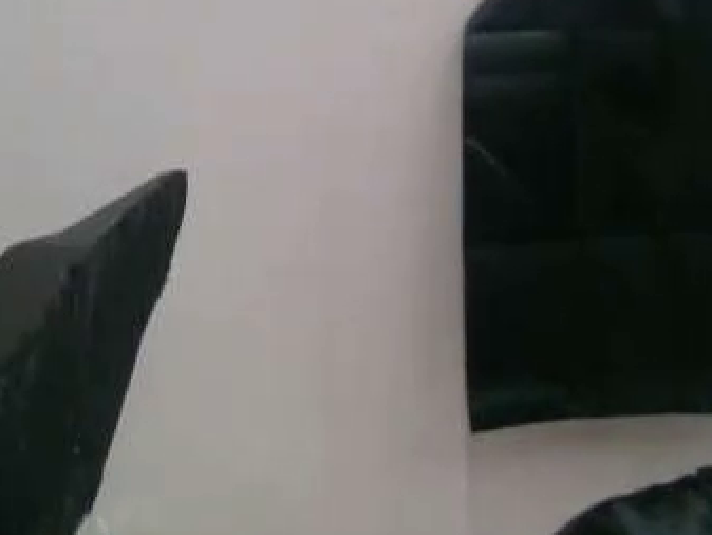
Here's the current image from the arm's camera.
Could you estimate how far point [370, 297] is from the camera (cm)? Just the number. 57.4
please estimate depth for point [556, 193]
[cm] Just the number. 51.1
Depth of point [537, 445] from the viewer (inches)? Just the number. 24.1
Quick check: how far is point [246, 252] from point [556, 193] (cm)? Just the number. 25.1
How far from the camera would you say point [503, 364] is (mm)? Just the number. 544
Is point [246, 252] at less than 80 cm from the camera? yes
